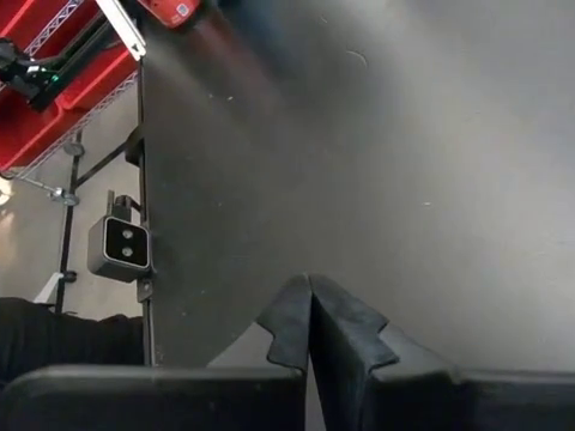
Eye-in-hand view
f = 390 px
point [510, 168] camera range: 21.2 centimeters
sensor-to-point [355, 60] distance: 30.1 centimeters
true distance point [355, 60] to point [201, 339]: 24.0 centimeters
further back: point [50, 405] or point [501, 22]: point [501, 22]
camera-to-point [201, 339] distance: 28.0 centimeters
Distance (point [161, 326], point [501, 22]): 32.1 centimeters
point [161, 326] distance to camera: 30.7 centimeters
point [171, 243] camera depth: 33.7 centimeters
